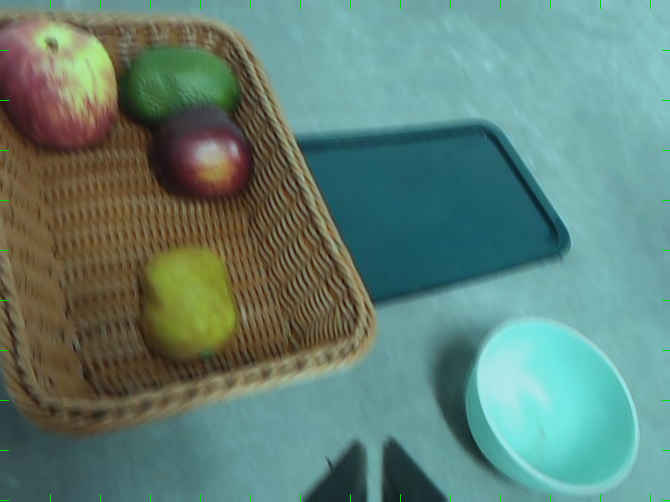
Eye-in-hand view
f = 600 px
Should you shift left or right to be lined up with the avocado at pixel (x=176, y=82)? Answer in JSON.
{"answer": "left"}
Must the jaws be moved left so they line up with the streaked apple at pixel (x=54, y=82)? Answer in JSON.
{"answer": true}
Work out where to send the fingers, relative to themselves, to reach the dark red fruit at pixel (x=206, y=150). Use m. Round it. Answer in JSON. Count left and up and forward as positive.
{"left_m": 0.11, "up_m": 0.03, "forward_m": 0.30}
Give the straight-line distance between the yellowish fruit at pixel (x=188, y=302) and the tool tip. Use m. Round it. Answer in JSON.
{"answer_m": 0.24}
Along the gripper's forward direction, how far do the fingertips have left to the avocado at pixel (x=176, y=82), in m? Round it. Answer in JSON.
{"answer_m": 0.34}
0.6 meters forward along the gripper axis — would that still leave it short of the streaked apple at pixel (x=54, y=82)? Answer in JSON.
{"answer": false}
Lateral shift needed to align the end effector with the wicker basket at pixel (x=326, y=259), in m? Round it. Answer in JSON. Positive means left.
{"left_m": 0.03}
